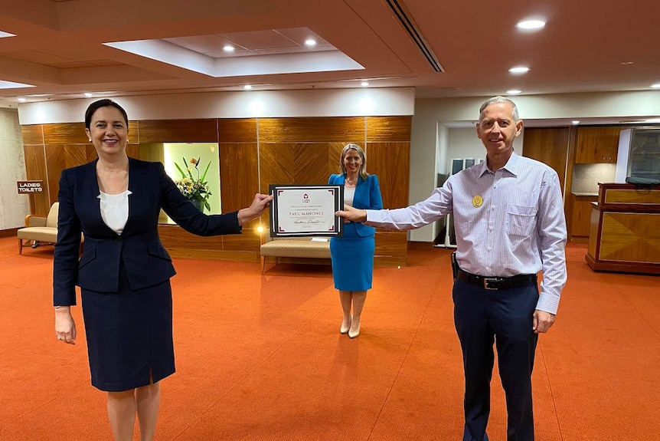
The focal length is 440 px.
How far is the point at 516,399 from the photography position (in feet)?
6.97

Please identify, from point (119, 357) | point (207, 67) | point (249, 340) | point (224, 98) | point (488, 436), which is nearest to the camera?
point (119, 357)

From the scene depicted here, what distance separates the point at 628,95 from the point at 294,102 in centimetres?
530

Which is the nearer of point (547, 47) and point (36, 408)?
point (36, 408)

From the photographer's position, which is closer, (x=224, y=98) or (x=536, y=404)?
(x=536, y=404)

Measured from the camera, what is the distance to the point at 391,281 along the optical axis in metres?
6.07

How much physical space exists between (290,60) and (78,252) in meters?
4.08

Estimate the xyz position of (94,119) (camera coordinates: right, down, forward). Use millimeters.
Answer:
(-1052, -452, 1984)

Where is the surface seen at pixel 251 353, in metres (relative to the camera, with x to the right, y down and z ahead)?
(-0.66, 1.11, 3.72)

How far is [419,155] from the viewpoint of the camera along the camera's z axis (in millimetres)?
7918

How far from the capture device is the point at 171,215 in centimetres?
228

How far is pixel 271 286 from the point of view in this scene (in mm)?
5844

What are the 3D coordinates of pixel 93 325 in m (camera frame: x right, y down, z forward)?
(-1.07, 0.48, 2.01)

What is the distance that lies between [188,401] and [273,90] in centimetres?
513

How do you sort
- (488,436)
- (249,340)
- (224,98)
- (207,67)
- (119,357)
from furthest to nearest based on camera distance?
(224,98)
(207,67)
(249,340)
(488,436)
(119,357)

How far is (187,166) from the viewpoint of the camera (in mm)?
8117

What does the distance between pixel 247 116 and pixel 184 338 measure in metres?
4.09

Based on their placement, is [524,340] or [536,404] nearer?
[524,340]

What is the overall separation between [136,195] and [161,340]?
27.7 inches

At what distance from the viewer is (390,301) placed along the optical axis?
5.17 meters

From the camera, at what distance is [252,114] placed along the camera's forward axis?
7.07 meters

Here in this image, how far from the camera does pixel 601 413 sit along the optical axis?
2812 mm

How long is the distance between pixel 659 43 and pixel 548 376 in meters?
3.18
